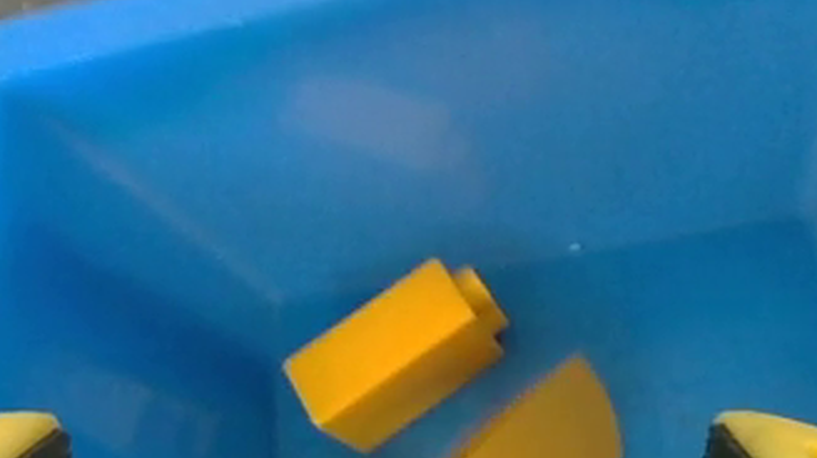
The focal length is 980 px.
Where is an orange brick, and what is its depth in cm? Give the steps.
Pixel: (397, 354)
Edges: (310, 419), (486, 294)
Size in pixels = sqrt((486 - 310)^2 + (419 - 294)^2) = 216 px
Real size: about 4.4 cm
Depth = focal length * real size / size in pixels = 980 * 4.4 / 216 = 20.0 cm
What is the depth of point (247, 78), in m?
0.156
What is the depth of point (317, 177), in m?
0.186
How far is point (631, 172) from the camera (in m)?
0.191
